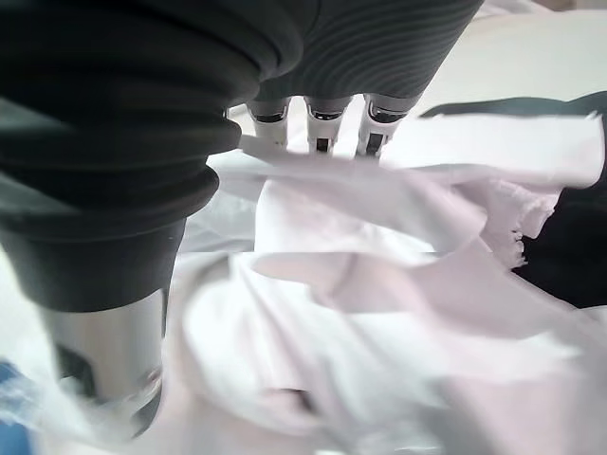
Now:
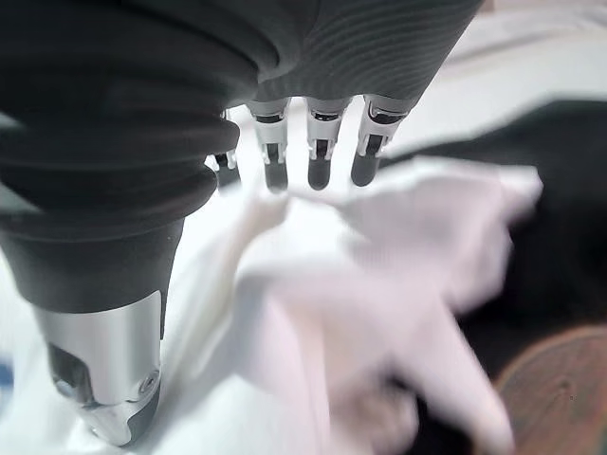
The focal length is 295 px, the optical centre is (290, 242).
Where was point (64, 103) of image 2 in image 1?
on the gripper
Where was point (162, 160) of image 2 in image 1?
on the gripper
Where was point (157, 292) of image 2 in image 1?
on the gripper
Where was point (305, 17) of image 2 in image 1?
on the gripper
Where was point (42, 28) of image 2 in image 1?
on the gripper
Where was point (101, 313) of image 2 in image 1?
on the gripper
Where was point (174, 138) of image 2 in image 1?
on the gripper
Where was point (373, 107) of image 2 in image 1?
on the gripper
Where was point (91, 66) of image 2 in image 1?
on the gripper
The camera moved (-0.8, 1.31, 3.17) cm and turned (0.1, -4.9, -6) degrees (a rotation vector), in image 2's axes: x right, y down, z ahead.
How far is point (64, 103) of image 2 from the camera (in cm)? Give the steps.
In image 1: it moves with the camera, so can't triangulate
Depth by eye ≈ 4.3 cm
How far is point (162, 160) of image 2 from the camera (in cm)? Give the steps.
In image 1: it moves with the camera, so can't triangulate
Depth by eye ≈ 5.3 cm
